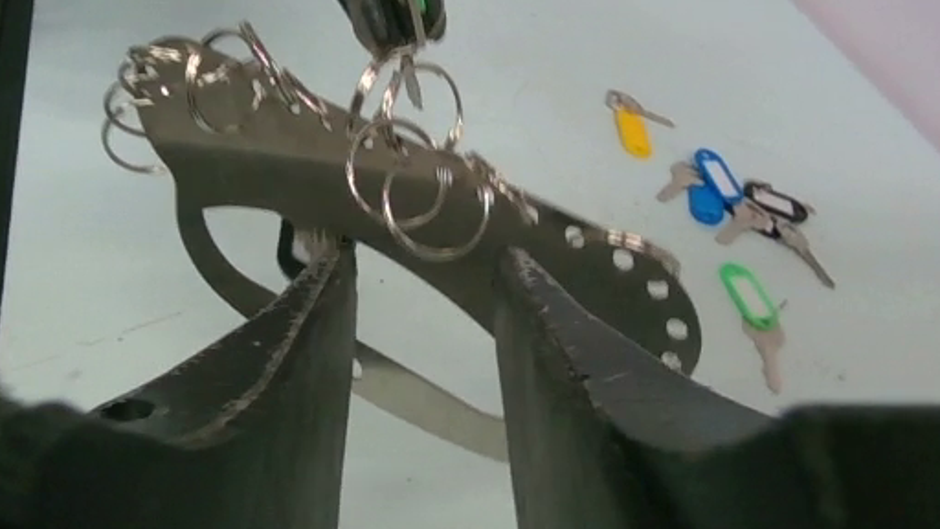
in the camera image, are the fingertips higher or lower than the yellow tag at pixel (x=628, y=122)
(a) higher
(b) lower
(b)
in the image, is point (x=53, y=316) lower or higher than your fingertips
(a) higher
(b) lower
(b)
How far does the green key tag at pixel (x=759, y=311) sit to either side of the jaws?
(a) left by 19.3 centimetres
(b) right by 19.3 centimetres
(b)
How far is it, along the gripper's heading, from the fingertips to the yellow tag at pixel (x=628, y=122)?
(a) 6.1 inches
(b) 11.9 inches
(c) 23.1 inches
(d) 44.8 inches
(b)
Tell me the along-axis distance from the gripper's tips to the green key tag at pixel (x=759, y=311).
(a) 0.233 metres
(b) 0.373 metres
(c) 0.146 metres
(c)
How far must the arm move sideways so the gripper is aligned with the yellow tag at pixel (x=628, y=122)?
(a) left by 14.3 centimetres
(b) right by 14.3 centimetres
(b)
